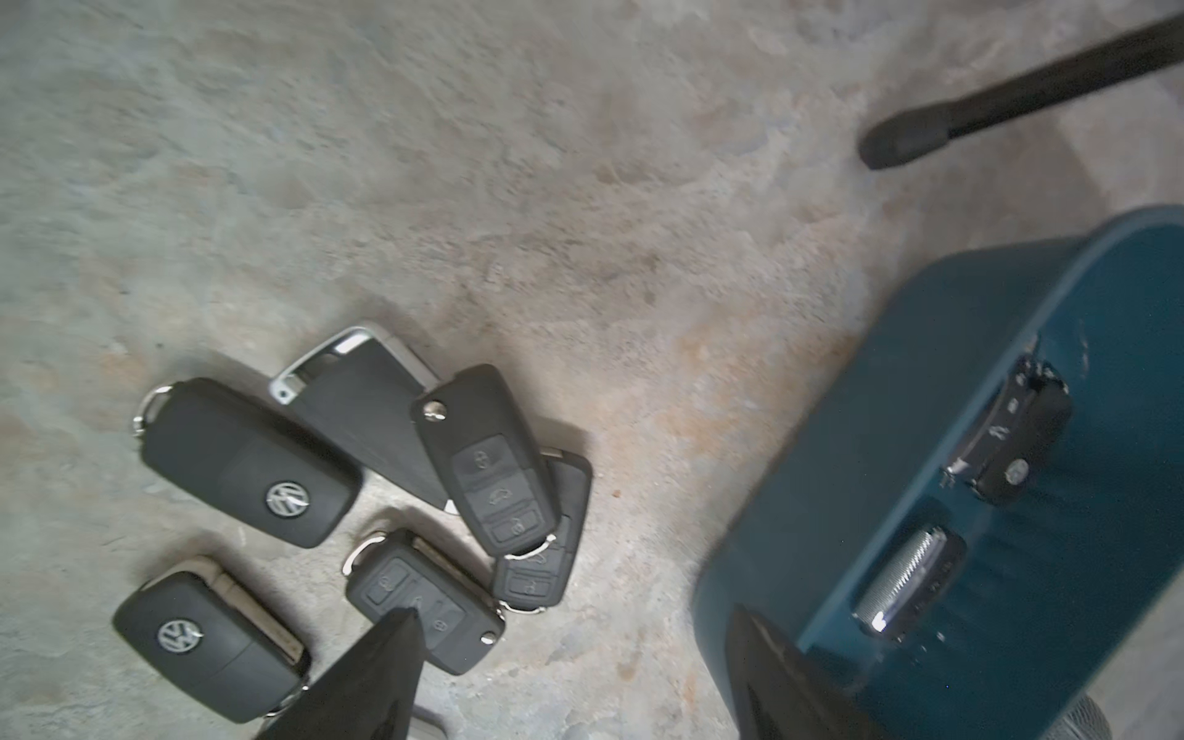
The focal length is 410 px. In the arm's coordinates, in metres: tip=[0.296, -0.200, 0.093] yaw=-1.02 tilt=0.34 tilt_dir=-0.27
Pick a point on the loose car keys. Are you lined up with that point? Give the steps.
Loose car keys: pixel (482, 460)
Spot straight below the gripper: (539, 507)
Gap right in the picture: about -0.019 m
Gap up in the picture: about 0.017 m
Picture right, in the arm's axes = (cos(yaw), sin(yaw)) = (cos(-1.02), sin(-1.02)) = (0.523, -0.852)
Picture up, in the arm's axes = (-sin(yaw), cos(yaw)) = (0.852, 0.523)
Move = gap right * picture right + gap up * picture up = -0.019 * (0.523, -0.852) + 0.017 * (0.852, 0.523) = (0.005, 0.025) m
Goal = tip + move = (0.296, -0.200) + (0.005, 0.025) = (0.301, -0.175) m
Length of the move = sqrt(0.005^2 + 0.025^2) = 0.025 m
Lined up (within 0.02 m)? 0.025 >= 0.02, so no
